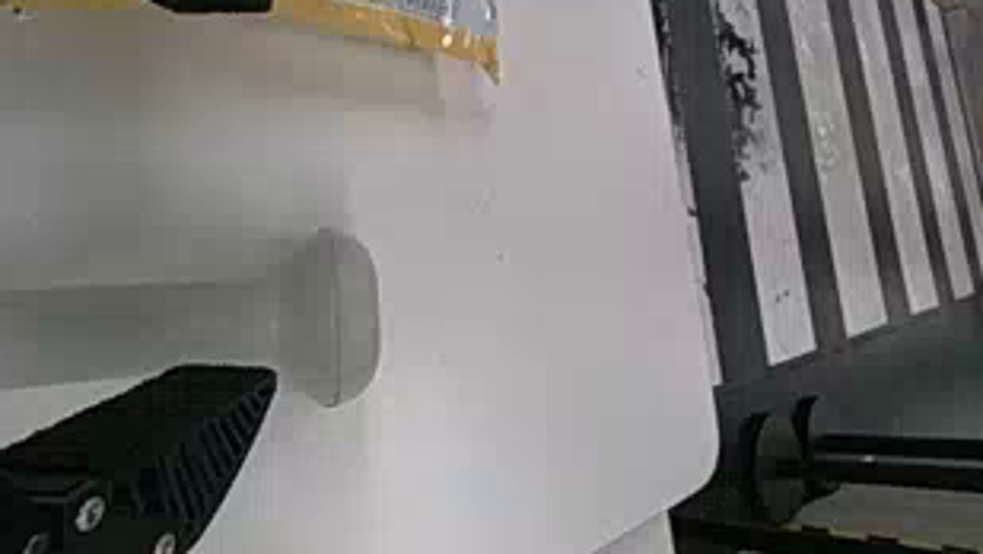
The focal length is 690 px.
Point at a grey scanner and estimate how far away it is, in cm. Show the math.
Pixel: (332, 319)
Opposite edges: (330, 230), (330, 405)
Span in pixels = 405 - 230 = 175 px
Real span ~ 6.5 cm
Distance from the camera = focal length * real span / span in pixels = 690 * 6.5 / 175 = 25.6 cm
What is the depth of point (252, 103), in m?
0.31
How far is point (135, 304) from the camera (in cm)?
25.4
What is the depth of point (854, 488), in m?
2.45
